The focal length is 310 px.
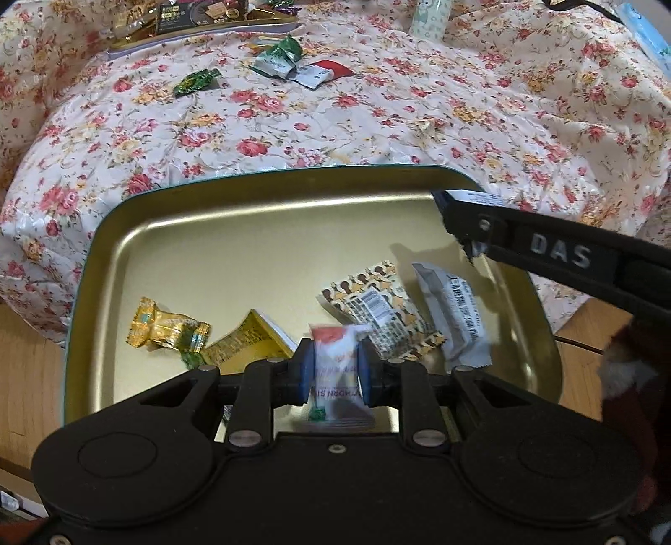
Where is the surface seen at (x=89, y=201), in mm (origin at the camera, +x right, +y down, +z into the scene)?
(-208, -59, 194)

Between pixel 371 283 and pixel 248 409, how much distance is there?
0.137 meters

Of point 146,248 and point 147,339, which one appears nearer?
point 147,339

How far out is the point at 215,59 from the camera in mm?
307

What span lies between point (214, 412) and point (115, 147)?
27.2 centimetres

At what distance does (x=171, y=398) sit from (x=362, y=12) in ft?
2.227

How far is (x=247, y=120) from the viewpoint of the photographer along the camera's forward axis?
25.8cm

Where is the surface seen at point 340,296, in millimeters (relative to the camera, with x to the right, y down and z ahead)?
(1, 15, 195)

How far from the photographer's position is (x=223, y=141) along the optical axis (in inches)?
9.44

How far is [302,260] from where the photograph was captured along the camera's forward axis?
218mm

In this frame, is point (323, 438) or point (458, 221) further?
point (458, 221)

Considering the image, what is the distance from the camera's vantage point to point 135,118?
24.4 cm

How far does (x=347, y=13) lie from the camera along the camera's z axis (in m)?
0.457

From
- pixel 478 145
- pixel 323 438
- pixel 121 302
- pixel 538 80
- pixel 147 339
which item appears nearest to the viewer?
pixel 323 438

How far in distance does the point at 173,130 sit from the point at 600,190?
19.98 inches

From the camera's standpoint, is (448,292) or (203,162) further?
(203,162)

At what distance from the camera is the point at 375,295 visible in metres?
0.190

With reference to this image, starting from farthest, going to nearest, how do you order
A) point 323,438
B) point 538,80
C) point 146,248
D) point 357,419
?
1. point 538,80
2. point 146,248
3. point 357,419
4. point 323,438

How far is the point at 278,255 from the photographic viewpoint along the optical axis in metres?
0.218

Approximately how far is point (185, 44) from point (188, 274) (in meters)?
0.354

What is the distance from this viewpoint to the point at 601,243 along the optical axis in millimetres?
61

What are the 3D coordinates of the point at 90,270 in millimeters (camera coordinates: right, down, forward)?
(-172, -2, 167)

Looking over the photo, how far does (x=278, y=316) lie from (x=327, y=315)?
3.2cm
